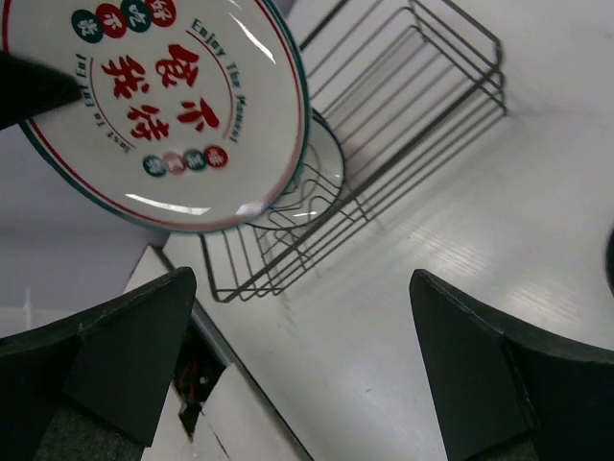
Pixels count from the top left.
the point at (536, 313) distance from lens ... 33.7 cm
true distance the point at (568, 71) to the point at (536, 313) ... 24.7 cm
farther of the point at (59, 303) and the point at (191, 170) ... the point at (59, 303)
